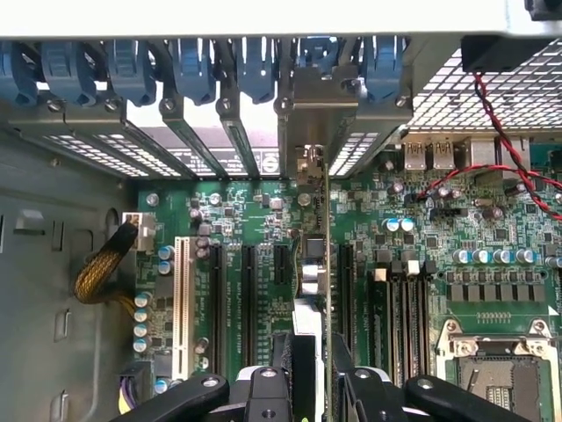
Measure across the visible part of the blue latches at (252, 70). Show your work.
Physical size ≈ 1.1 cm
Edges: (237, 71), (272, 69)
Size in the image = √((272 − 237)² + (71 − 69)²) = 35 px
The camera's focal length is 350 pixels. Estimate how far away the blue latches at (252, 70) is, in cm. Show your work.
Distance = focal length × physical size / size in the image = 350 × 1.1 / 35 = 11.0 cm
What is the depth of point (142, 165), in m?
0.191
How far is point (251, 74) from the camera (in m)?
0.108
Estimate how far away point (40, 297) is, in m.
0.150
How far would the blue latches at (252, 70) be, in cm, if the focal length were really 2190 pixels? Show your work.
Distance = focal length × physical size / size in the image = 2190 × 1.1 / 35 = 68.8 cm
